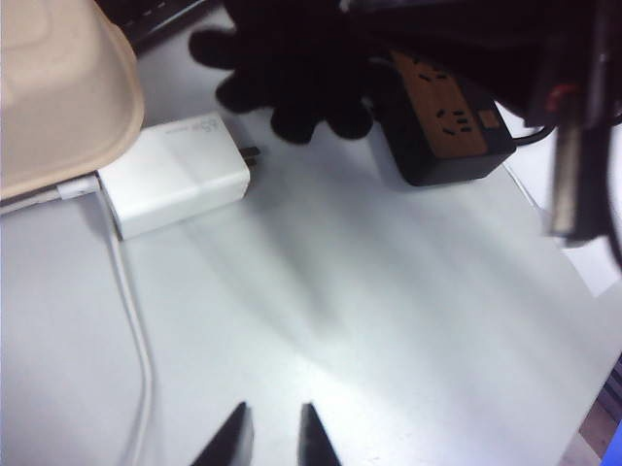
Prompt: What vertical correction in the tool frame aligns the tool tip with the octopus at (292,78)?
(1) up 1.7 inches (2) down 1.7 inches
Response: (1)

Prompt: Distance from the jaw tips to the octopus at (292,78) along the approach axis?
(1) 3.9 inches (2) 5.8 inches (3) 2.6 inches
Response: (2)

